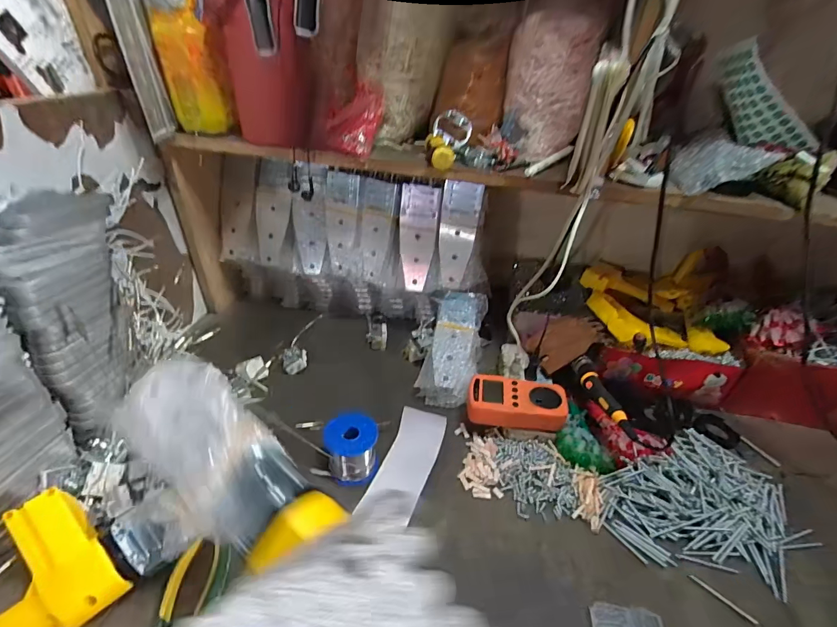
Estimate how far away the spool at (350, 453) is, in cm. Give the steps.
Opposite edges: (351, 412), (351, 485)
Real size ≈ 9.1 cm
Apparent size = 485 - 412 = 73 px
Focal length ≈ 410 px
Depth = focal length × real size / apparent size = 410 × 9.1 / 73 = 51.1 cm
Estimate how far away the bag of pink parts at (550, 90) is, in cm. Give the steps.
Opposite edges: (570, 0), (525, 161)
Real size ≈ 21.5 cm
Apparent size = √((570 - 525)² + (161 - 0)²) = 167 px
Depth = focal length × real size / apparent size = 410 × 21.5 / 167 = 52.8 cm
